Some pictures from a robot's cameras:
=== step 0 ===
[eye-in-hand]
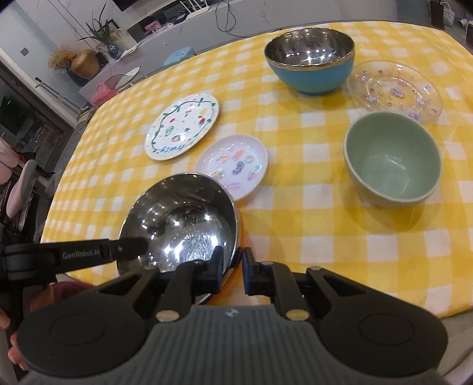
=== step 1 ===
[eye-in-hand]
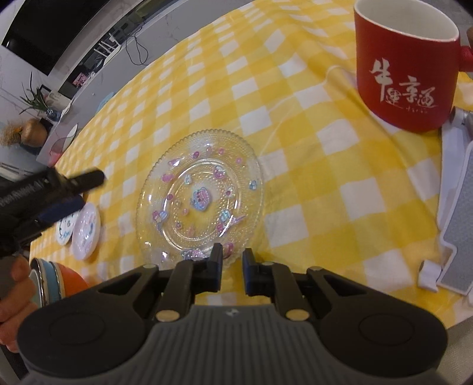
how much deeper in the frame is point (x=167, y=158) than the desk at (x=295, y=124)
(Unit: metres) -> 0.034 metres
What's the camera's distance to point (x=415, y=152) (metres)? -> 0.128 metres
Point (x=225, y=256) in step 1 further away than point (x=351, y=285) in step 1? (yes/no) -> yes
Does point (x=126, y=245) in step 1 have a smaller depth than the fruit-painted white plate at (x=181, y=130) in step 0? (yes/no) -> yes
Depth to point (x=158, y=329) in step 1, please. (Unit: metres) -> 0.048 metres
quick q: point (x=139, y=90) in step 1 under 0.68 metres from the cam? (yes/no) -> yes
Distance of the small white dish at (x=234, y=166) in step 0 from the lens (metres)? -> 0.280 metres
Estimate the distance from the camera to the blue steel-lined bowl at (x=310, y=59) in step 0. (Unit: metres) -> 0.272 metres
